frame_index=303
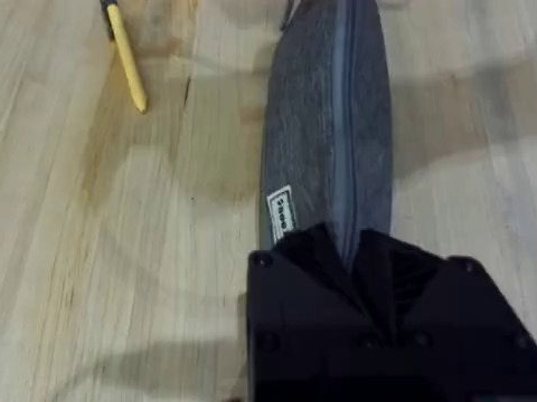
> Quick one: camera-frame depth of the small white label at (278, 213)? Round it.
23 cm
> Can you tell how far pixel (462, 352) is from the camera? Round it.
10 cm
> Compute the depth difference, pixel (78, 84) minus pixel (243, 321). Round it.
7 cm
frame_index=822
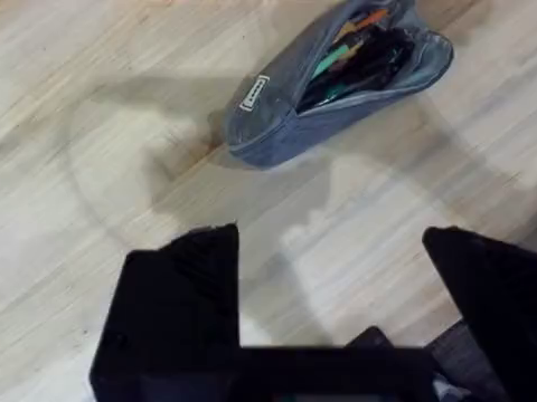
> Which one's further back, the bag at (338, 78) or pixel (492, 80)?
pixel (492, 80)
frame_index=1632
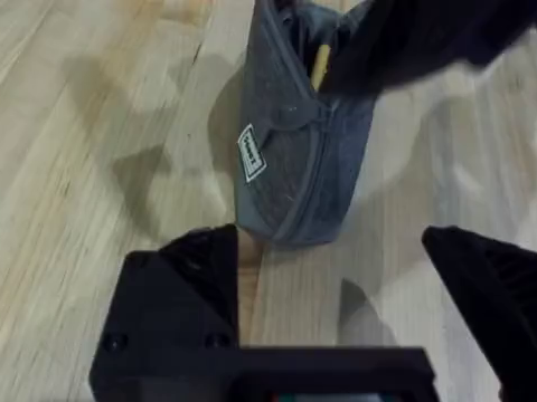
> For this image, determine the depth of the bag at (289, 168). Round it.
25 cm
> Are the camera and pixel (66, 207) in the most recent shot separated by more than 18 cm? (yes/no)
yes
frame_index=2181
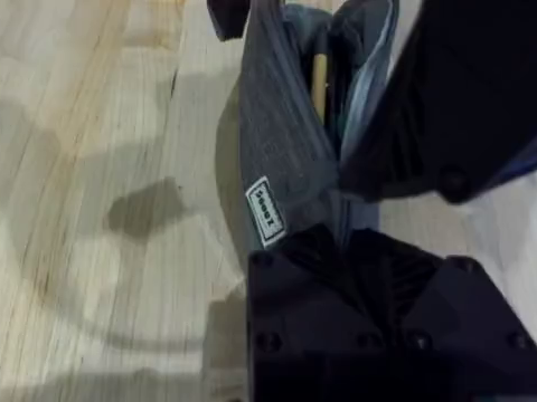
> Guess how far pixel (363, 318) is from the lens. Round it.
14 cm
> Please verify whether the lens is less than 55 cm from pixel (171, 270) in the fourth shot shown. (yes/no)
yes
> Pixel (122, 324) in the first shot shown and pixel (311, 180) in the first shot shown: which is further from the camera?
pixel (122, 324) in the first shot shown
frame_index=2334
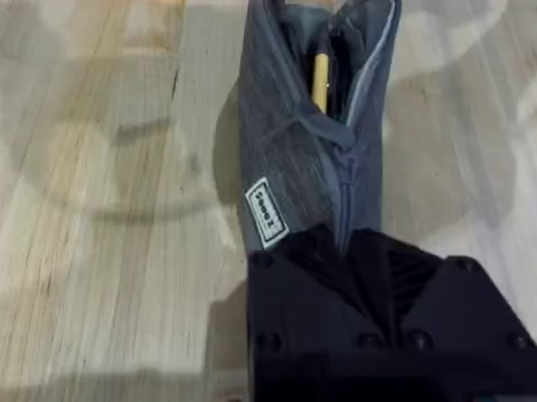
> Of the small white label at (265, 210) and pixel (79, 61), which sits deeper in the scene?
pixel (79, 61)
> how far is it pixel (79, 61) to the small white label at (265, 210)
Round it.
20 cm
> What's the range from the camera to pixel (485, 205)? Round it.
32 cm
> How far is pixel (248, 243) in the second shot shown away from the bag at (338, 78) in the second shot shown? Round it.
20 cm
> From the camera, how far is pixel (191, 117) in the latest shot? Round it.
30 cm
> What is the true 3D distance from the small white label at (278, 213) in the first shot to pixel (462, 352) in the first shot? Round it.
14 cm
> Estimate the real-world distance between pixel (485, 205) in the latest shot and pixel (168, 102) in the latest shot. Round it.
25 cm
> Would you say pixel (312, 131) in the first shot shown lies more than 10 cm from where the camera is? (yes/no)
yes
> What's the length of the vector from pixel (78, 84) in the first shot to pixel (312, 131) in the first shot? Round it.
21 cm
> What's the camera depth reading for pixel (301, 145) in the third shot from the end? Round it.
25 cm
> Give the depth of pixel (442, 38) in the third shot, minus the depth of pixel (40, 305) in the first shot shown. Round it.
-12 cm
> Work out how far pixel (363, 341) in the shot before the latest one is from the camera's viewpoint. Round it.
13 cm
